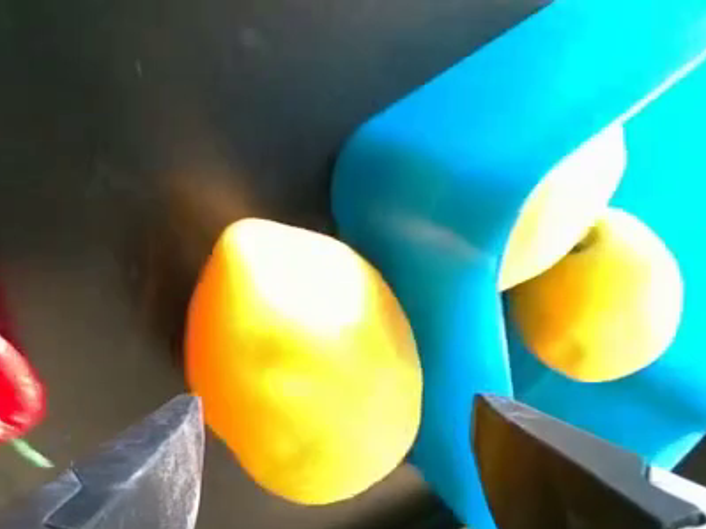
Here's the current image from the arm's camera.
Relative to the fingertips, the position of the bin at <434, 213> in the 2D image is higher.
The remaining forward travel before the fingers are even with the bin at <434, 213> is 3.0cm.
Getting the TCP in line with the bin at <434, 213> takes 2.0cm to the right and 3.3cm up.
